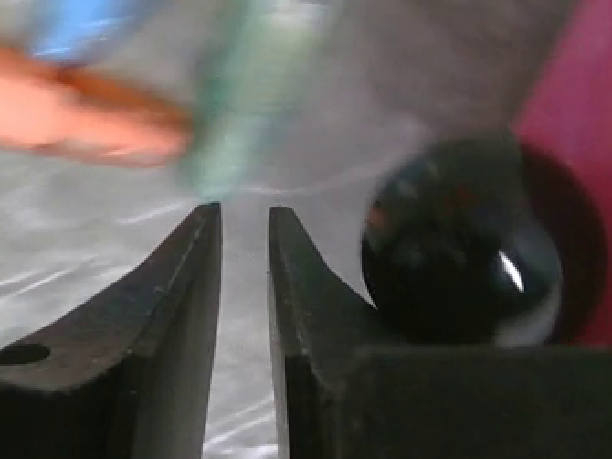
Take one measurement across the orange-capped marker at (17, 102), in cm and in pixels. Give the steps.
Real span ≈ 2.3 cm
Edges: (3, 145), (31, 60)
Span in the image = √((31 - 3)² + (145 - 60)²) = 89 px
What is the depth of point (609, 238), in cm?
10.8
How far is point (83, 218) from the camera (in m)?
0.225
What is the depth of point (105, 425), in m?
0.054
